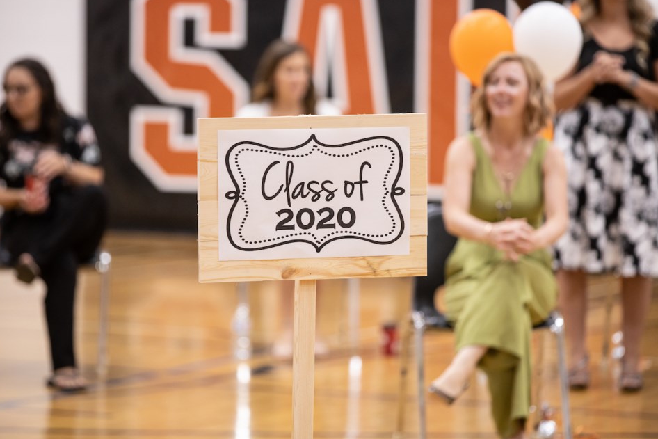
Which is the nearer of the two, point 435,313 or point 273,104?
point 435,313

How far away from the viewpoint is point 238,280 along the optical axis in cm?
448

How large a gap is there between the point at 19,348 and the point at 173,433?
10.4 ft

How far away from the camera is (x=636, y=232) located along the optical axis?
8922 millimetres

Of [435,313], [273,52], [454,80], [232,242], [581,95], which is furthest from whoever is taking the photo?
[454,80]

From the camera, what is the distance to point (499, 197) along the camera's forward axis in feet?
24.4

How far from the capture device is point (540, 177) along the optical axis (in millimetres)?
7485

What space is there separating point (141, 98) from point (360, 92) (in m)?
2.61

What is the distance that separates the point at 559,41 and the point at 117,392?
2322 mm

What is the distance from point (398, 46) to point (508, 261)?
30.7 feet

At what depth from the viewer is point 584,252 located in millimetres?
9016

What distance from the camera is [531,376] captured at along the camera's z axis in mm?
7328

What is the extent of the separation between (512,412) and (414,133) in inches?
90.9

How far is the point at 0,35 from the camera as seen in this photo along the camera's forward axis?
19780 millimetres

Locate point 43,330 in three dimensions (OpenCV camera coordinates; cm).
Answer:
(-152, 59, 1144)

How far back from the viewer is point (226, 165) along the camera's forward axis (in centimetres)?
447

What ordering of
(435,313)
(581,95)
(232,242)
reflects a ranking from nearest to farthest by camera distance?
1. (232,242)
2. (435,313)
3. (581,95)

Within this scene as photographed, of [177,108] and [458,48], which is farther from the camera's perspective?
[177,108]

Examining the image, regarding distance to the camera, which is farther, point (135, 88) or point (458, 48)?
point (135, 88)

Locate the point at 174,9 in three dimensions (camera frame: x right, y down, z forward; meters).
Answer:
(-1.29, -1.76, 18.00)

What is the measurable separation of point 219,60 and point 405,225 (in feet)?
43.5

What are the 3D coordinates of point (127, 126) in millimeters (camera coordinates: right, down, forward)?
(-1749, -803, 18687)

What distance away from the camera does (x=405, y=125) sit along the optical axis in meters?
4.64
